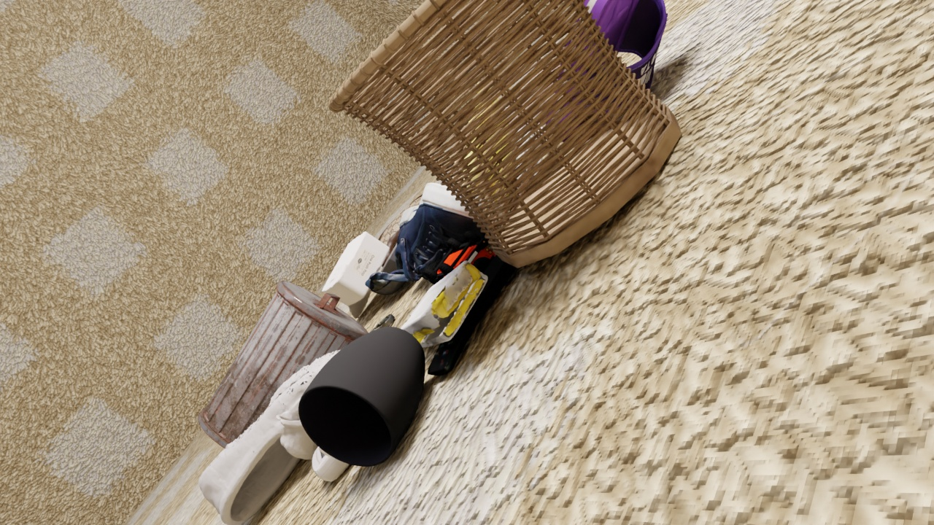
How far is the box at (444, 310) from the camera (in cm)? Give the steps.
Edge pixels: (475, 266), (419, 342)
Actual size across the view ≈ 8.6 cm
Size in the image = √((475 - 419)² + (342 - 266)²) = 94 px
Focal length ≈ 670 px
Depth = focal length · actual size / size in the image = 670 · 8.6 / 94 = 61.3 cm
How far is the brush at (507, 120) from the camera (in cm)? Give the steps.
Edge pixels: (506, 49), (506, 189)
Actual size across the view ≈ 19.9 cm
Size in the image = 189 - 49 = 140 px
Depth = focal length · actual size / size in the image = 670 · 19.9 / 140 = 95.2 cm
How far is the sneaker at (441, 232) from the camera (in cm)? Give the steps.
Edge pixels: (365, 284), (488, 243)
Actual size across the view ≈ 15.9 cm
Size in the image = √((488 - 365)² + (284 - 243)²) = 130 px
Depth = focal length · actual size / size in the image = 670 · 15.9 / 130 = 81.9 cm
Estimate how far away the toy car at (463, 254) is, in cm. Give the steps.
Edge pixels: (422, 276), (491, 249)
Actual size across the view ≈ 7.5 cm
Size in the image = √((491 - 422)² + (276 - 249)²) = 74 px
Depth = focal length · actual size / size in the image = 670 · 7.5 / 74 = 67.9 cm
